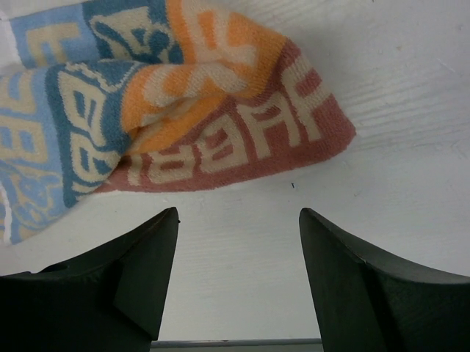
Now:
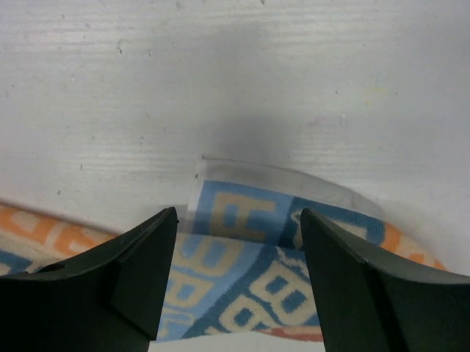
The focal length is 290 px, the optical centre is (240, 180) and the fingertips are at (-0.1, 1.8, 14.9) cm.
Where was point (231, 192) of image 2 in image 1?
[36, 26]
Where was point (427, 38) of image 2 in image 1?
out of view
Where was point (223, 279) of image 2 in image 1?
[41, 113]
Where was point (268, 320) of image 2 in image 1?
[94, 152]
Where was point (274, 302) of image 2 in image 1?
[90, 127]
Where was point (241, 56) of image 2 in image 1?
out of view
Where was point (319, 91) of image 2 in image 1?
out of view
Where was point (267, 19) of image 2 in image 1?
out of view
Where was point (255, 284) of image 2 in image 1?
[68, 111]
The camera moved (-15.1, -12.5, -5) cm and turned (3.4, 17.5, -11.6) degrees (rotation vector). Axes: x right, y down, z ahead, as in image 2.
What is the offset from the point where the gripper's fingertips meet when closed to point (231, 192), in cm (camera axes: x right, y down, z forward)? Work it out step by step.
In image 1: (36, 26)
Lens distortion: small
Without the rotation = (36, 26) rotated by (-3.4, -17.5, 11.6) degrees = (-75, -53)
Disparity in x = -75 − 231 = -306 px
Pixels from centre = -75 − 240 = -315 px
Depth = (focal length × move right − pixels from centre × move ahead) / disparity = (290 × (-15.1) − (-315) × (-5)) / (-306) = (-4379 − 1575) / (-306) = -5954 / (-306) = 19.5 cm
Right of the camera = (x − centre x) × depth / focal length = (231 − 240) × 19.5 / 290 = -0.6 cm
Down from the camera = (y − centre y) × depth / focal length = (192 − 180) × 19.5 / 290 = 0.8 cm
Offset = (right, down, depth) − fingertips = (-0.6, 0.8, 19.5) − (-0.1, 1.8, 14.9) = (-0.5, -1.0, 4.6) cm
Would the fingertips close on that exact spot? no
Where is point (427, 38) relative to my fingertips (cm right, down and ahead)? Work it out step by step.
In image 1: out of view, so can't triangulate
Depth ≈ 15.5 cm
Right of the camera ≈ 10.1 cm
Down from the camera ≈ -7.7 cm
Offset = (right, down, depth) − fingertips = (10.1, -7.7, 15.5) − (-0.1, 1.8, 14.9) = (10.2, -9.5, 0.6) cm
Would the fingertips close on that exact spot? no
